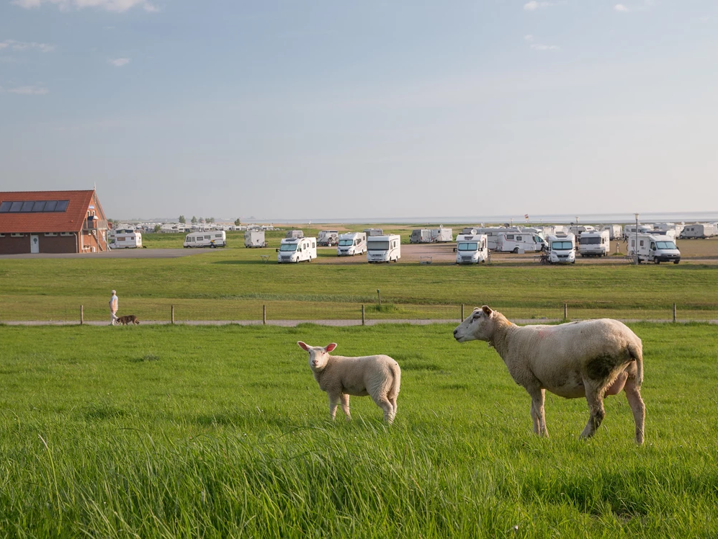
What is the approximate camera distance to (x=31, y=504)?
12.3ft

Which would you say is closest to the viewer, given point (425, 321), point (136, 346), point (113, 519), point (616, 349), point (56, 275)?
point (113, 519)

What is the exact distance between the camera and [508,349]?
8.98 metres

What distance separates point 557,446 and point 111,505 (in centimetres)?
445

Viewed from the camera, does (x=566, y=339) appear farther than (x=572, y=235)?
No

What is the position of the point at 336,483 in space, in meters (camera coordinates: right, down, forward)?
(-0.14, 1.37, 4.10)

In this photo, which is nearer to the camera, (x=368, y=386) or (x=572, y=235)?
(x=368, y=386)

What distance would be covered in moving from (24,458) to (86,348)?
1583cm

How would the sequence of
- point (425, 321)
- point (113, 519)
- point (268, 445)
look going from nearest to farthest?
point (113, 519) → point (268, 445) → point (425, 321)

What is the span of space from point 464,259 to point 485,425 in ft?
165

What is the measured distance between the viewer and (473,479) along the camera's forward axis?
170 inches

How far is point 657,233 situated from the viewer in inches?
2491

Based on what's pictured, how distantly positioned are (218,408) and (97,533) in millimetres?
6990

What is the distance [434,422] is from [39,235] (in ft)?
250

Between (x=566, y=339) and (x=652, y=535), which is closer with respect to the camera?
(x=652, y=535)

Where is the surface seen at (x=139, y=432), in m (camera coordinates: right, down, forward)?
(-2.23, 1.65, 6.44)

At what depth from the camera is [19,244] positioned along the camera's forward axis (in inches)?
2888

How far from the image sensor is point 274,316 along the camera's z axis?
30326 mm

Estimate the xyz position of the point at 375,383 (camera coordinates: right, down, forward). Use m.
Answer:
(0.24, 1.63, 9.13)

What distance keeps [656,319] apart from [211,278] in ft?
106

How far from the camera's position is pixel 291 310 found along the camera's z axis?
32.7 meters

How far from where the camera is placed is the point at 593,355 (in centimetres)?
753

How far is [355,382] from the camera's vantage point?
9454 mm
